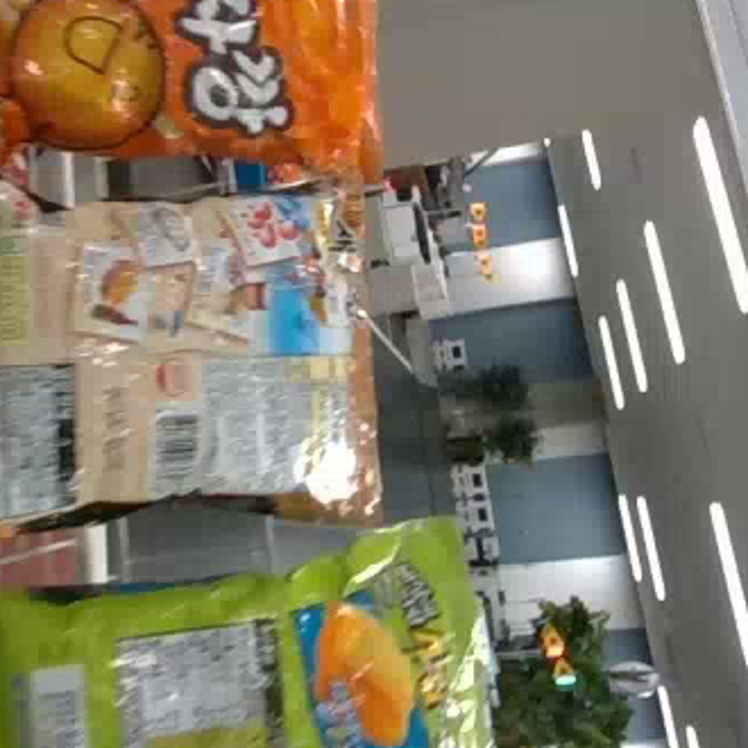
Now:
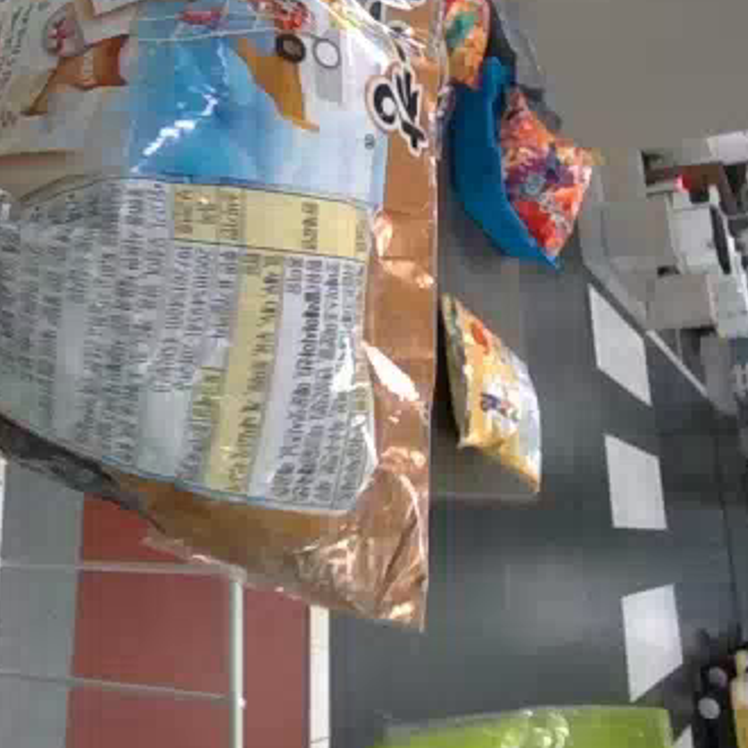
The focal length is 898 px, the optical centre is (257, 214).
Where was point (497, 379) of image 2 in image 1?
hidden
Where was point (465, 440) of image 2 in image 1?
hidden
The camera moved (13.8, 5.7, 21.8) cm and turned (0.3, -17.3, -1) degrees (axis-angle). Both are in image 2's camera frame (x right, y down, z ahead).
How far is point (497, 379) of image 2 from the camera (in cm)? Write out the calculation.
Same point in image 1: hidden, so can't triangulate
Depth ≈ 110.7 cm
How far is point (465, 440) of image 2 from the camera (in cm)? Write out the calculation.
Same point in image 1: hidden, so can't triangulate
Depth ≈ 104.9 cm
